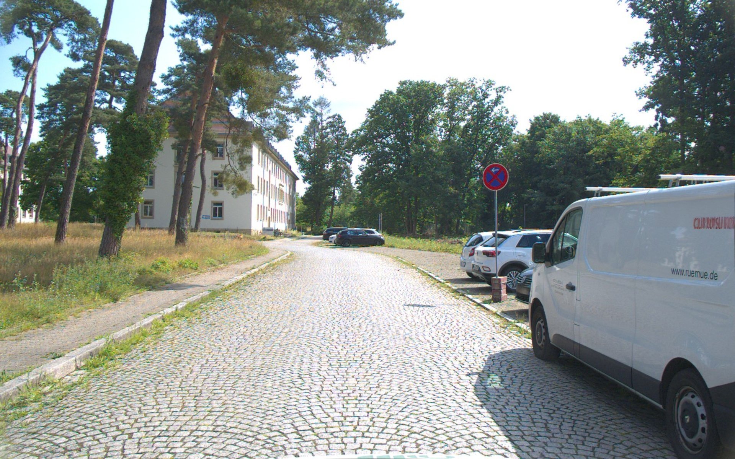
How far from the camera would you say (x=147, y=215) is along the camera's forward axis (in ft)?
248

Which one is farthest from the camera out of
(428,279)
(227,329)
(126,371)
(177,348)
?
(428,279)

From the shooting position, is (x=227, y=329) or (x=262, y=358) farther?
(x=227, y=329)

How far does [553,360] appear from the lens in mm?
7628

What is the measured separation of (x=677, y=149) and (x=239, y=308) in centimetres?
5564

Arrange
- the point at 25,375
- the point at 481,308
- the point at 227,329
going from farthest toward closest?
the point at 481,308, the point at 227,329, the point at 25,375

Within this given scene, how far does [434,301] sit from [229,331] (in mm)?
5476

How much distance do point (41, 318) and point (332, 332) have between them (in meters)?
4.34

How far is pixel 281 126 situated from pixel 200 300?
3632 centimetres

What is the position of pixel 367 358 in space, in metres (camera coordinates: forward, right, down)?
(7.37, -0.07, 1.50)

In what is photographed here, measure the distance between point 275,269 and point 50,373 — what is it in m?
16.5

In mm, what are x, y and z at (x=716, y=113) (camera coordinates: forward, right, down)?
(61307, 33962, -10587)

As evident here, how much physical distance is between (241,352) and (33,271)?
865 cm

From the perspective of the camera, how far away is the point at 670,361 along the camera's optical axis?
181 inches

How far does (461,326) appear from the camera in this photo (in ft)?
33.6

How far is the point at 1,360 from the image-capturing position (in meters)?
6.94

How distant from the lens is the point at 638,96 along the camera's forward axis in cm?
6777

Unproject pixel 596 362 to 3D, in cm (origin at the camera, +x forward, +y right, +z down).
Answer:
(598, 216, 126)

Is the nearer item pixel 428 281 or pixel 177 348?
pixel 177 348

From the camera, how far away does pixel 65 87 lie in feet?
190

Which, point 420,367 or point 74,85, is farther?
point 74,85

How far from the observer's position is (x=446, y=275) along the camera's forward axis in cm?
2134

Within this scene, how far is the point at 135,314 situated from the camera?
10539 millimetres
